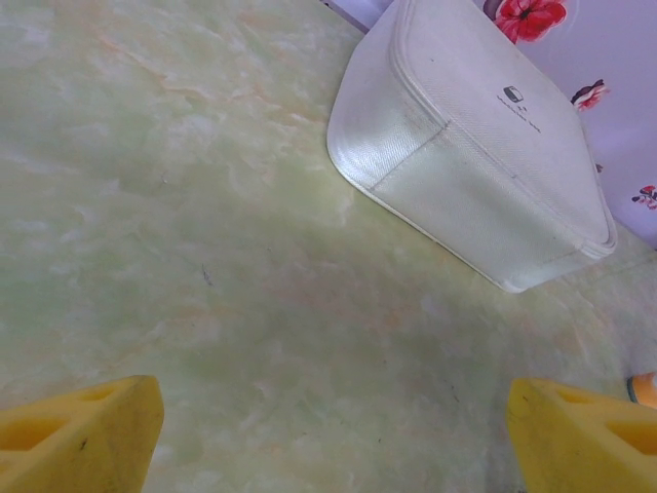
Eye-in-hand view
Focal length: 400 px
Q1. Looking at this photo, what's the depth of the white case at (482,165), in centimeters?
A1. about 27.8 cm

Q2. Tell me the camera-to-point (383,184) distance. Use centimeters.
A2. about 31.0 cm

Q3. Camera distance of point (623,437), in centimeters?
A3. about 7.0 cm

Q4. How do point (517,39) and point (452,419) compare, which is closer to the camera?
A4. point (452,419)

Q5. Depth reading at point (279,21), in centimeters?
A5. about 36.2 cm

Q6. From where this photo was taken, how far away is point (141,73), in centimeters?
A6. about 25.0 cm

